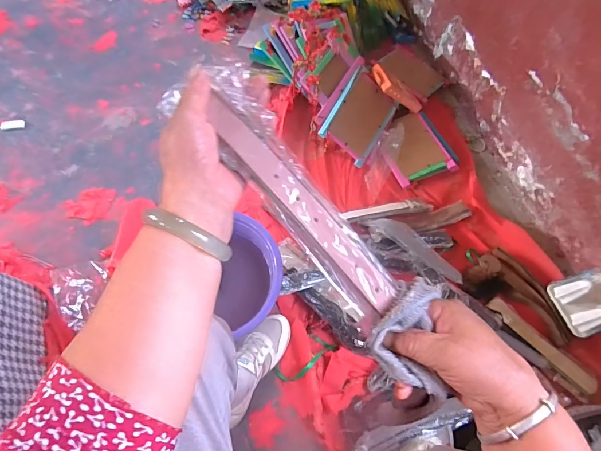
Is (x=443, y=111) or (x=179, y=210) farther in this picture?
(x=443, y=111)

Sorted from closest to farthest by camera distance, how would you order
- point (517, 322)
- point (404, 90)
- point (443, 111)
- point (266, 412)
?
point (266, 412) < point (517, 322) < point (404, 90) < point (443, 111)

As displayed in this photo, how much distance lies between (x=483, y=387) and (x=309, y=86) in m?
0.841

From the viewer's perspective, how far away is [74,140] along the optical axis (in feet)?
3.332

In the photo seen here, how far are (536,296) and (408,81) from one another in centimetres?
75.9

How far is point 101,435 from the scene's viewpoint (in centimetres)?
22.4

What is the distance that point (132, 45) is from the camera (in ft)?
4.089

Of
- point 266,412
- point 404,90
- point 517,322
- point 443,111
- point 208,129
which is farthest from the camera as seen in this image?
point 443,111

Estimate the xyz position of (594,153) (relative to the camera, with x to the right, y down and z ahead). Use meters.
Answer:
(0.628, -0.153, 0.761)

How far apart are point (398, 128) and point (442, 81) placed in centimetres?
31.3

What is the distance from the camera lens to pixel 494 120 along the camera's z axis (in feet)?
3.340

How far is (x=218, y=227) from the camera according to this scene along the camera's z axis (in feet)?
0.948

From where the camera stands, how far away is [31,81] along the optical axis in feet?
3.669

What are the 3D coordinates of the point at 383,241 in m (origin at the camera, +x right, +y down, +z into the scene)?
(0.200, 0.039, 0.856)

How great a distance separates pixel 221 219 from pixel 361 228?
25.25 inches

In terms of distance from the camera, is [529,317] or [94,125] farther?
[94,125]

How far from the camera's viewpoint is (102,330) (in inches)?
9.84

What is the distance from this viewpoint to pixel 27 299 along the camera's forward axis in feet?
2.400

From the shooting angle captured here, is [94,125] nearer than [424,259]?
No

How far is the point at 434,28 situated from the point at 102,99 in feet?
3.613

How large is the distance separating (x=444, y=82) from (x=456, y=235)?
21.95 inches

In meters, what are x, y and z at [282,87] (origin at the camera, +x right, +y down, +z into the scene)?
(-0.055, -0.433, 1.132)

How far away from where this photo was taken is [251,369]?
2.182 feet
